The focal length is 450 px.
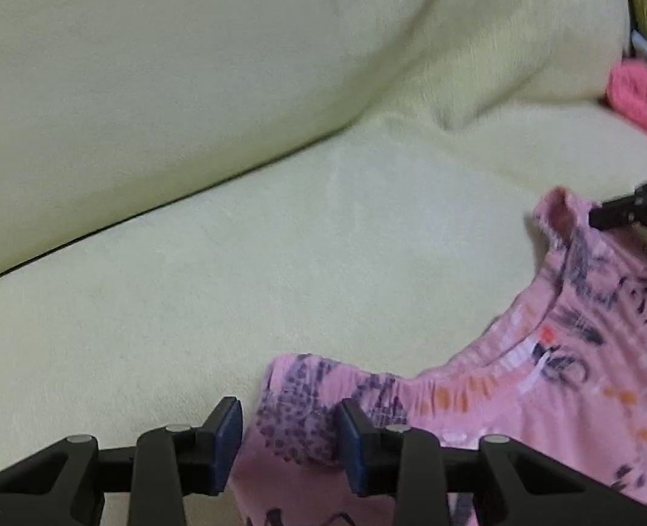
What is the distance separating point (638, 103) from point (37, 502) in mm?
805

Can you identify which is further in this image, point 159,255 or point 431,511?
point 159,255

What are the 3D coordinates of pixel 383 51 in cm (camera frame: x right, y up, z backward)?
(6.2, 21.2, -41.3)

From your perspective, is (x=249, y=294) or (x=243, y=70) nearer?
(x=249, y=294)

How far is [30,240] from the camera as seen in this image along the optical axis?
0.876ft

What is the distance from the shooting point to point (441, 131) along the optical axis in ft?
1.373

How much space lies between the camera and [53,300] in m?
0.221

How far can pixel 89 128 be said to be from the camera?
0.275 m

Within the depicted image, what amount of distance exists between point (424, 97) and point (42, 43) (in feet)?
1.243

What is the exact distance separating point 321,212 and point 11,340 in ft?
0.664

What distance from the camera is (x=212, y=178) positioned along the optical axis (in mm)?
347

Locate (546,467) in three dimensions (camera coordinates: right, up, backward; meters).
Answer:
(0.047, -0.041, -0.079)

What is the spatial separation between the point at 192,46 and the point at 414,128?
0.719 ft

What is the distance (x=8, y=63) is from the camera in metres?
0.224

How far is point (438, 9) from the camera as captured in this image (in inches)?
17.20

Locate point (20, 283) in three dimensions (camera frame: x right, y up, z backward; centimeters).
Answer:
(-18.4, -0.8, -23.1)

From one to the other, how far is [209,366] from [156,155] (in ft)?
0.631

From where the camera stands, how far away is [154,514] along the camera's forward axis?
0.201 feet

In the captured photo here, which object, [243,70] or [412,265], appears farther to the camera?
[243,70]

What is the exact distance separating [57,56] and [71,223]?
0.398ft

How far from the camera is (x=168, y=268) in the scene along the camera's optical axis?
0.244 meters

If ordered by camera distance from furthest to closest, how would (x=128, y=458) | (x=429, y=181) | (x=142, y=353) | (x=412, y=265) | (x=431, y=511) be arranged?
1. (x=429, y=181)
2. (x=412, y=265)
3. (x=142, y=353)
4. (x=128, y=458)
5. (x=431, y=511)

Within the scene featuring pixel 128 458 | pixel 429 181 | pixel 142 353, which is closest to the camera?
pixel 128 458
